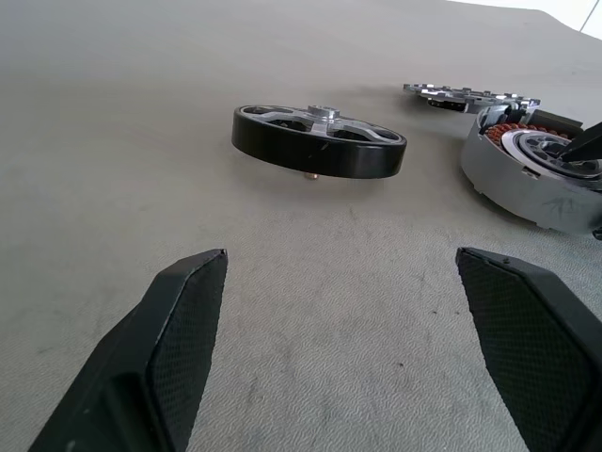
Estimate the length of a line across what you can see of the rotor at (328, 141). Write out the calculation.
Physical size ≈ 7.7 cm
Opposite edges: (231, 133), (405, 148)
Size in the image = √((405 − 231)² + (148 − 133)²) = 175 px
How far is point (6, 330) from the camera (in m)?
0.108
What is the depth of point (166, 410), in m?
0.062
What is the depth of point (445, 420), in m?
0.101
